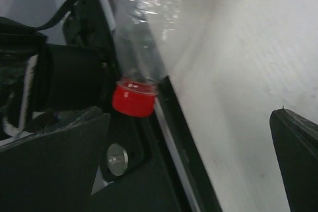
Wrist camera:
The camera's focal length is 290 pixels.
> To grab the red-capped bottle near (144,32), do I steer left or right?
Left.
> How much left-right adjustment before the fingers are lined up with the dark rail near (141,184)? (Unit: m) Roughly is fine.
0.04 meters to the left.
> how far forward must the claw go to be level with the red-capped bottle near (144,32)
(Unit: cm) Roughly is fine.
About 7 centimeters.
